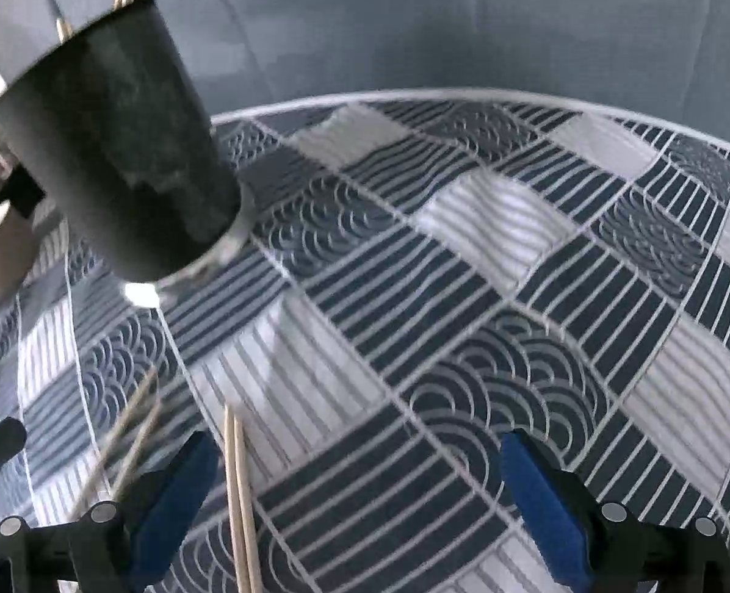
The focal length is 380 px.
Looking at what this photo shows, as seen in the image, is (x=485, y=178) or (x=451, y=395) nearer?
(x=451, y=395)

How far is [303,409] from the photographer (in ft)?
0.515

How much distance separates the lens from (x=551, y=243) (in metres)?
0.189

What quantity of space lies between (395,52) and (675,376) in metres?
0.305

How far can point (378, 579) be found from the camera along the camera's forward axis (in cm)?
11.1

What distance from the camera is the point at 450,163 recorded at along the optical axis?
9.35 inches

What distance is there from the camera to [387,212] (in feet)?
0.722

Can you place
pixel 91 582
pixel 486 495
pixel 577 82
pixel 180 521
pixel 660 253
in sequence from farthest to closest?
pixel 577 82
pixel 660 253
pixel 486 495
pixel 180 521
pixel 91 582

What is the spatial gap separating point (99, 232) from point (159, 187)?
47mm

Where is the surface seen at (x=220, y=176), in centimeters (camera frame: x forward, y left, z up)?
(20.2, 8.4, 7.2)

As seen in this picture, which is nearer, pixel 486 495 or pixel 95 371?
pixel 486 495

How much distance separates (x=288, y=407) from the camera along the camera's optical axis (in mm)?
159

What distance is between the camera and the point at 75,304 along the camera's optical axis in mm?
231

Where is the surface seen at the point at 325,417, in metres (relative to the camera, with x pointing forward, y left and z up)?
(0.154, 0.017, -0.051)

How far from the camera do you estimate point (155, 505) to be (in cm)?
6.5

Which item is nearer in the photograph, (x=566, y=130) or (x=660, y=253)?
(x=660, y=253)

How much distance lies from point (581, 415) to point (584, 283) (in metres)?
0.071

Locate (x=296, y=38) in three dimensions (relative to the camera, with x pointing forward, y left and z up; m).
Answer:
(0.267, 0.057, 0.226)

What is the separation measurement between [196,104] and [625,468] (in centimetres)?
27.3

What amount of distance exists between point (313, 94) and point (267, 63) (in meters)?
0.054

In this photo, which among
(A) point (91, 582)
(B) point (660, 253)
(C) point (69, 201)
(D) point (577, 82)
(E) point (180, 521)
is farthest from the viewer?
(D) point (577, 82)

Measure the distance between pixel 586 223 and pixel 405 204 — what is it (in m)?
0.111

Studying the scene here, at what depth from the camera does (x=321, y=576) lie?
11.4cm
